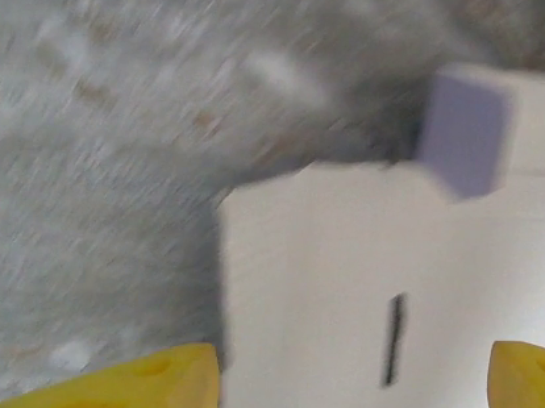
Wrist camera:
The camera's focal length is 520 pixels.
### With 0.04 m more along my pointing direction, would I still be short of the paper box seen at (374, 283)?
yes

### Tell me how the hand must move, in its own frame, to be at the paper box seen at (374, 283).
right 0.009 m, down 0.055 m and forward 0.100 m

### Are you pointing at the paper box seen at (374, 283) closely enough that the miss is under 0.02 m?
no

